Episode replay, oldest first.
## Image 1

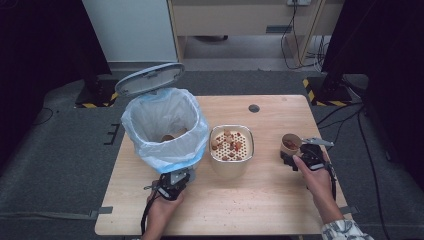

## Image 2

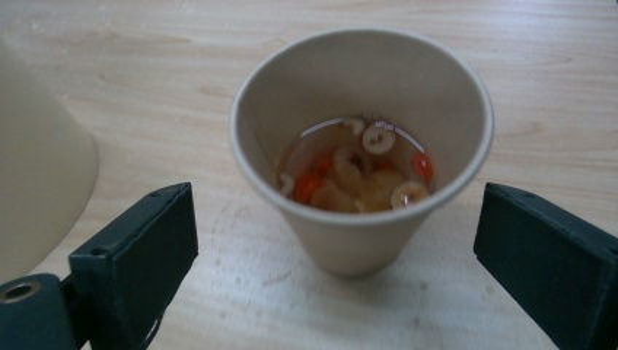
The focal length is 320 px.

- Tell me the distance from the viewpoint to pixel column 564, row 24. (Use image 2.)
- ~22.2 centimetres
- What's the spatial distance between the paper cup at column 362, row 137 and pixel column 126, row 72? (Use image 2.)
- ~20.8 centimetres
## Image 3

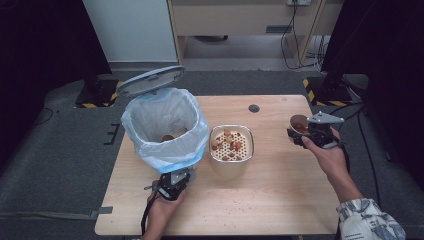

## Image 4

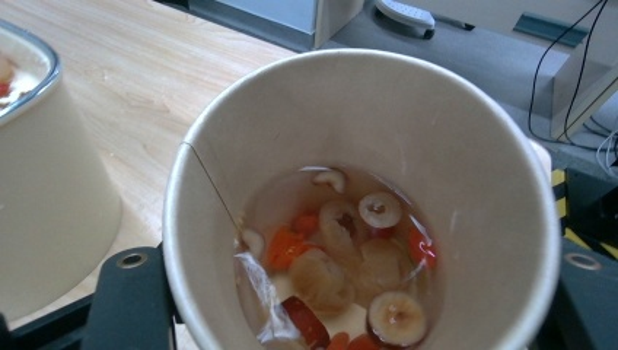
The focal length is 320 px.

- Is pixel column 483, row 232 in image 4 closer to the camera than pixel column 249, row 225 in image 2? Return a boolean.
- True
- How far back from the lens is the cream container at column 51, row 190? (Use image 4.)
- ~17.2 centimetres
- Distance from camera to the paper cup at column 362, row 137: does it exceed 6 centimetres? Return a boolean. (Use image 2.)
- True
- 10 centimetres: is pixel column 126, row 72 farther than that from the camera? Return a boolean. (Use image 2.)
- True
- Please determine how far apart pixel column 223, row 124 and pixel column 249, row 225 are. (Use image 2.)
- ~7.6 centimetres
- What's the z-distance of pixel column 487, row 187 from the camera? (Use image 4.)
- ~8.2 centimetres
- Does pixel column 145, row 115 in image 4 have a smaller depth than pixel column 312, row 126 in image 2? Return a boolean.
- False
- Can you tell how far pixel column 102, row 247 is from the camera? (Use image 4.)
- ~22.7 centimetres
